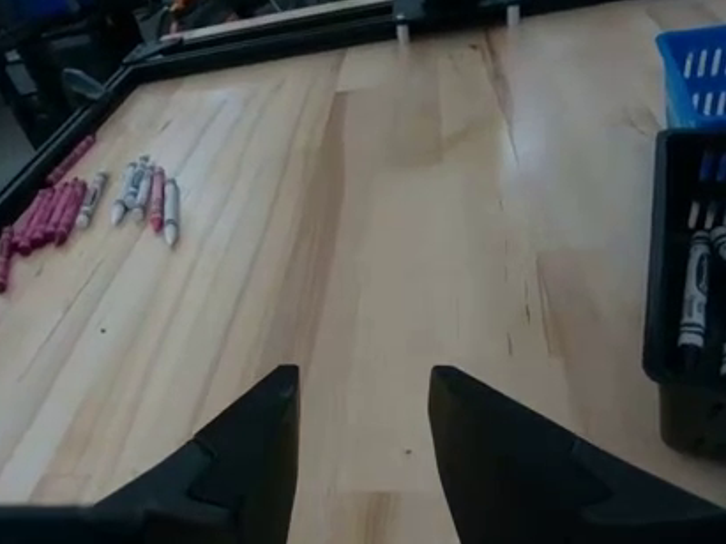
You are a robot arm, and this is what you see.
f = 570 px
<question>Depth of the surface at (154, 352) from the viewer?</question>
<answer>The depth of the surface at (154, 352) is 12 in.</answer>
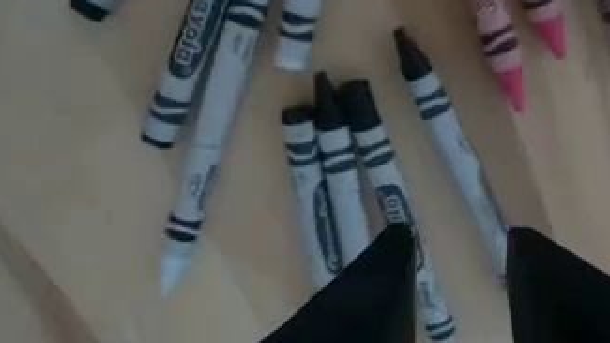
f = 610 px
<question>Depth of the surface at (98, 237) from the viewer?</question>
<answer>The depth of the surface at (98, 237) is 7 in.</answer>
